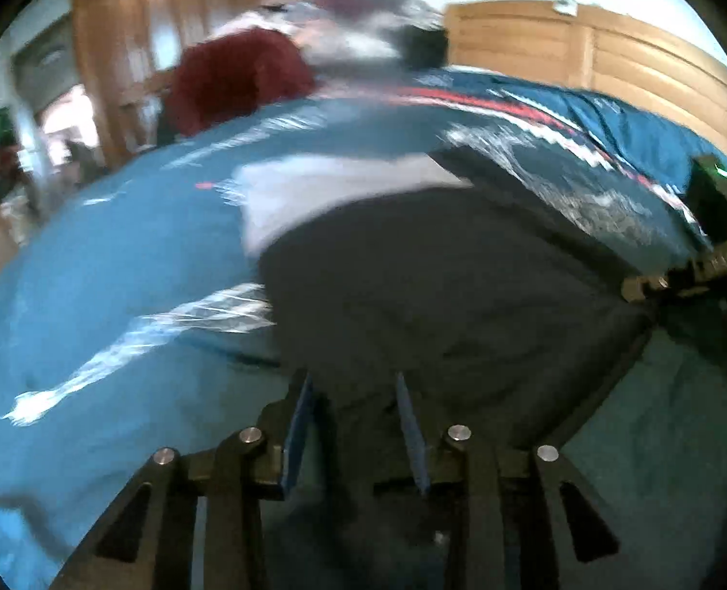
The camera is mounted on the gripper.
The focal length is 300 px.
what depth is the blue patterned bedspread at <117, 272> at
9.9 inches

what depth is the large dark garment at <445, 291> at
7.1 inches

what depth is point <214, 296> at
7.7 inches

what depth is point <394, 131> at
18.5 inches

what depth is point <510, 136> at
15.4 inches

what depth is point <410, 311> at
6.8 inches

